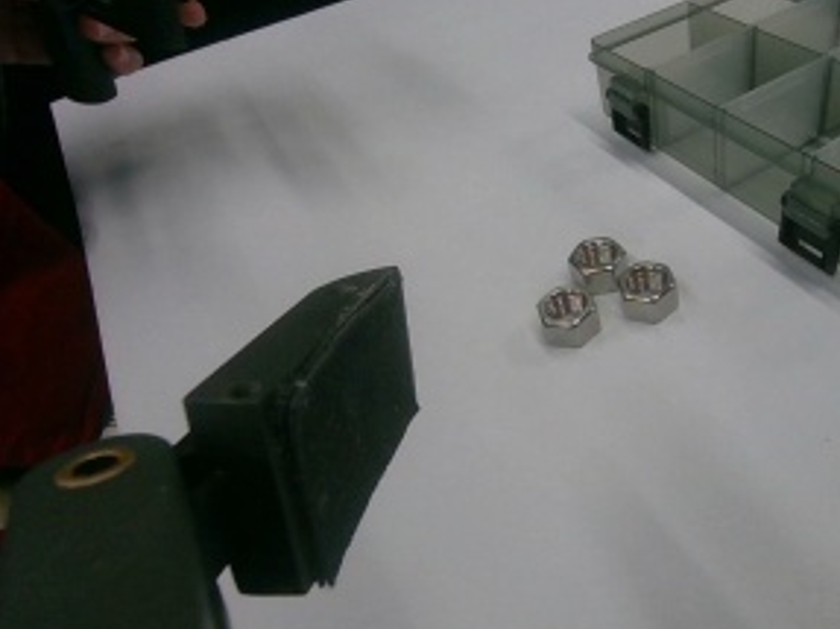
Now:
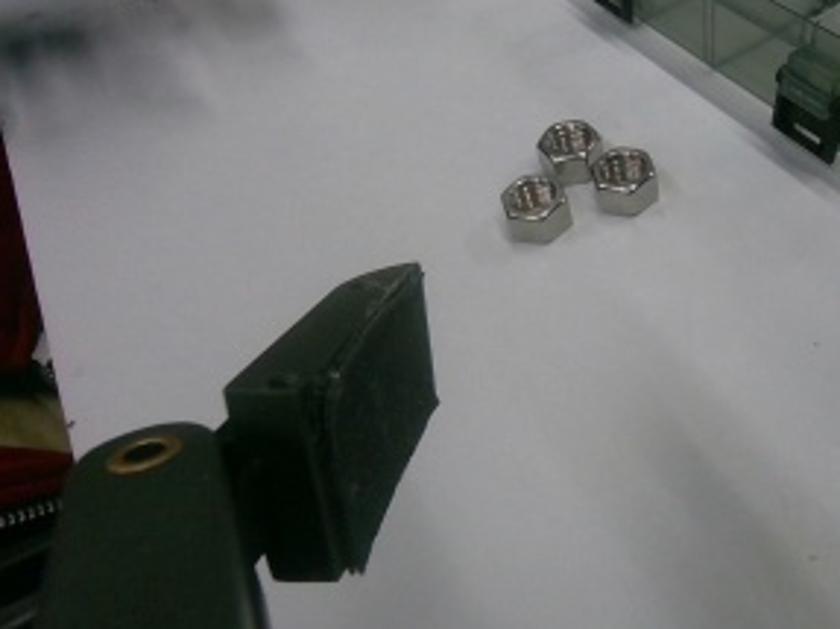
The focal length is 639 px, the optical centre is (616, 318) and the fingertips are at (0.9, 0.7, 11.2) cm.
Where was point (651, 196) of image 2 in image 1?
[672, 305]
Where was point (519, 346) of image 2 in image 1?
[554, 442]
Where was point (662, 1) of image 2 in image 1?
[675, 132]
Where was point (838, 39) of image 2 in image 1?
[833, 170]
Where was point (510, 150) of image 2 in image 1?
[544, 264]
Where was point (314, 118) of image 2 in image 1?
[364, 235]
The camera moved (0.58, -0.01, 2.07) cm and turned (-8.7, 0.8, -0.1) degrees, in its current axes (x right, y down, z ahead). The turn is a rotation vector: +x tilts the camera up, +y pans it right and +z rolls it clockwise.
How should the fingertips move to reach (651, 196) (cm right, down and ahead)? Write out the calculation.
Match in image 1: (672, 305)
Lens distortion: small
Without the rotation = (672, 305) rotated by (8.7, -0.8, 0.1) degrees = (664, 207)
Shift in x = 664 - 651 = 13 px
Pixels from centre = 664 - 616 = 48 px
Depth = (focal length * move right - pixels from centre * move ahead) / shift = (639 * 0.58 - 48 * 2.07) / 13 = (370.62 - 99.36) / 13 = 271.26 / 13 = 20.9 cm
Right of the camera = (x - centre x) * depth / focal length = (651 - 616) * 20.9 / 639 = 1.1 cm
Down from the camera = (y - centre y) * depth / focal length = (196 - 318) * 20.9 / 639 = -4.0 cm
From the fingertips = (right, down, depth) - fingertips = (1.1, -4.0, 20.9) - (0.9, 0.7, 11.2) = (0.2, -4.7, 9.7) cm
Between the fingers? no
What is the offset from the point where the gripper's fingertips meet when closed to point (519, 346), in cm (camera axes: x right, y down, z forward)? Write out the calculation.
Match in image 1: (554, 442)
Lens distortion: small
Without the rotation = (554, 442) rotated by (8.7, -0.8, 0.1) degrees = (546, 343)
Shift in x = 546 - 519 = 27 px
Pixels from centre = 546 - 616 = -70 px
Depth = (focal length * move right - pixels from centre * move ahead) / shift = (639 * 0.58 - (-70) * 2.07) / 27 = (370.62 - (-144.9)) / 27 = 515.52 / 27 = 19.1 cm
Right of the camera = (x - centre x) * depth / focal length = (519 - 616) * 19.1 / 639 = -2.9 cm
Down from the camera = (y - centre y) * depth / focal length = (346 - 318) * 19.1 / 639 = 0.8 cm
From the fingertips = (right, down, depth) - fingertips = (-2.9, 0.8, 19.1) - (0.9, 0.7, 11.2) = (-3.8, 0.1, 7.9) cm
Between the fingers? no
